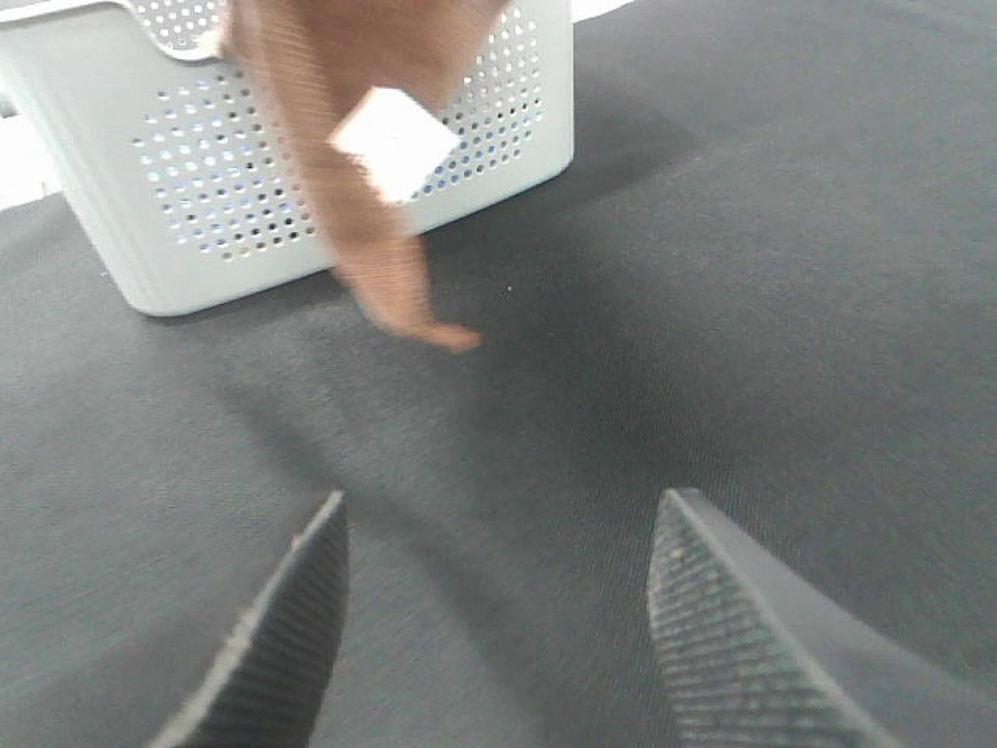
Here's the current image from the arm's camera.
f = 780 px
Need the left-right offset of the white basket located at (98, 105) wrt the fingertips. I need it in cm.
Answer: Left by 15.9 centimetres
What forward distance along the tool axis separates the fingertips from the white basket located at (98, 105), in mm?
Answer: About 239 millimetres
